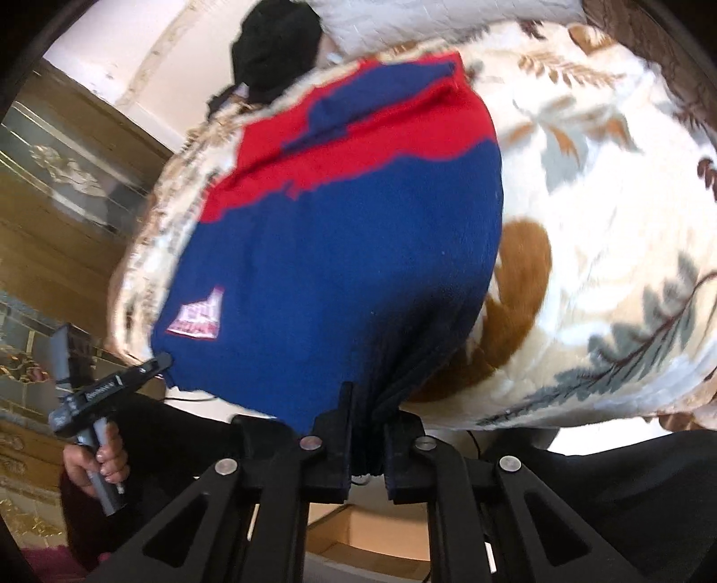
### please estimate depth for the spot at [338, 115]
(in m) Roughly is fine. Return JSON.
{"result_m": 0.26}

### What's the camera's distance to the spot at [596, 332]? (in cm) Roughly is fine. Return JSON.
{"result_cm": 11}

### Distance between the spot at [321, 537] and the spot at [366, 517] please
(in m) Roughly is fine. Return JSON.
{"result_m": 0.12}

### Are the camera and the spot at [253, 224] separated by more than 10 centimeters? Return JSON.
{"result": true}

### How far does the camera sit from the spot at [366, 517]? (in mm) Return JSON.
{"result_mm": 486}

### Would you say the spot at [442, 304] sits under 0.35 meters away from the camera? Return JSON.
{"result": true}

